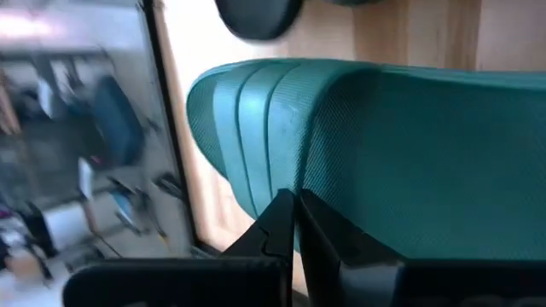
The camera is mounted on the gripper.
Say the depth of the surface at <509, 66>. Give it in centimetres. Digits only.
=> 17.4
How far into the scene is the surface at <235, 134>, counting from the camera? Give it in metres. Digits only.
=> 0.138
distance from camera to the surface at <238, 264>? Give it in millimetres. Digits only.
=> 35
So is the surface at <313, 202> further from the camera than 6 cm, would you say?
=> Yep.
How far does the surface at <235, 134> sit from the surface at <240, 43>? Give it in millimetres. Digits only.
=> 217
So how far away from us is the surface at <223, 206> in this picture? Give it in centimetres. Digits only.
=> 43.8
